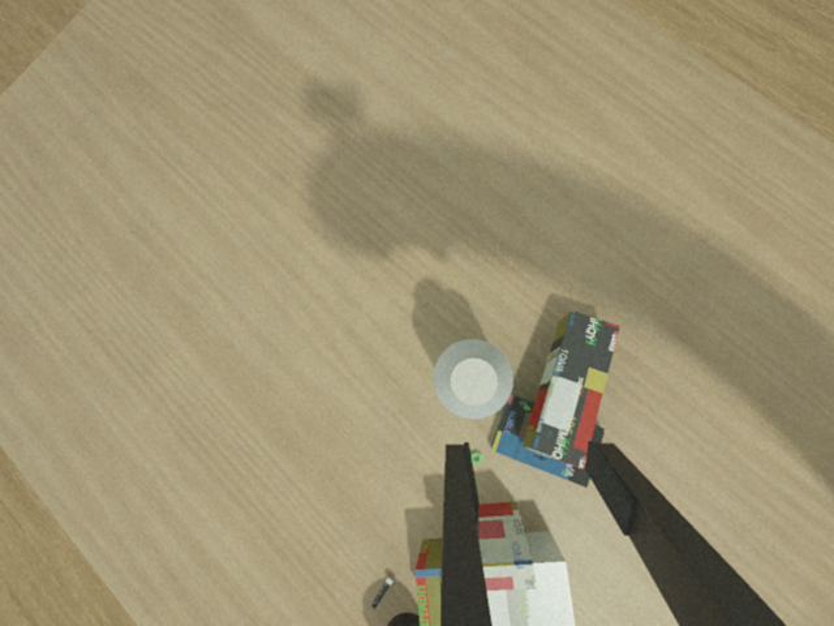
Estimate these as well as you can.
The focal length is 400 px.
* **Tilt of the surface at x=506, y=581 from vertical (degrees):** 79 deg
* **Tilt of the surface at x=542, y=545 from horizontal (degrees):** 90 deg
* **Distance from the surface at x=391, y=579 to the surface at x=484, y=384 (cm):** 25cm
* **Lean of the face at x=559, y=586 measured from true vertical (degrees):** 90 deg
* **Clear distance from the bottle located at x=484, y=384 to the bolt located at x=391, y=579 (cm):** 18cm
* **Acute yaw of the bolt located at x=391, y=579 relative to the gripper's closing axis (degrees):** 57 deg
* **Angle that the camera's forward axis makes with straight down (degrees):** 10 deg
